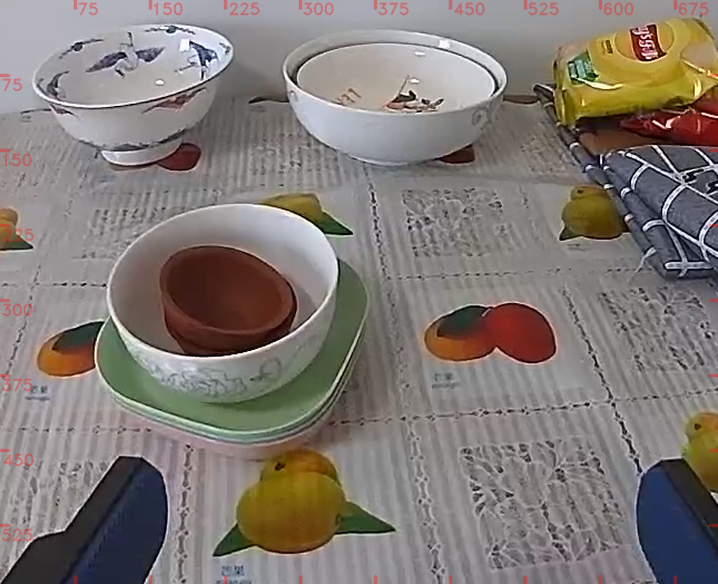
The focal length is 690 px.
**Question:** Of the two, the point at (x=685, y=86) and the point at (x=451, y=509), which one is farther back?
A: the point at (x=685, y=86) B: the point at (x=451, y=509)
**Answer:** A

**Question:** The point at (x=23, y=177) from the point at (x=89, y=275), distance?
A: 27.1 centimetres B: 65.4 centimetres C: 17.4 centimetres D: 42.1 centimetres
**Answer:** C

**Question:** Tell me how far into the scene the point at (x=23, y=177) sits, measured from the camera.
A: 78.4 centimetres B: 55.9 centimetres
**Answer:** B

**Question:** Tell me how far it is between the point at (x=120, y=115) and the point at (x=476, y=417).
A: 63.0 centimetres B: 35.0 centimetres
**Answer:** B

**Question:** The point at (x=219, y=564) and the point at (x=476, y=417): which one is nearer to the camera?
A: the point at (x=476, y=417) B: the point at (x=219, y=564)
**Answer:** B

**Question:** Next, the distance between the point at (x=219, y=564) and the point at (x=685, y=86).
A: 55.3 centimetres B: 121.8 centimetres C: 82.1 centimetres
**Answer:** A

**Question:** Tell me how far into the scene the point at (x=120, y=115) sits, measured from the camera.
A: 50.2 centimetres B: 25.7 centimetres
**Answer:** A

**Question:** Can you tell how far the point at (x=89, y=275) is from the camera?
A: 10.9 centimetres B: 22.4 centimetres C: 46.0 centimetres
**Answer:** C

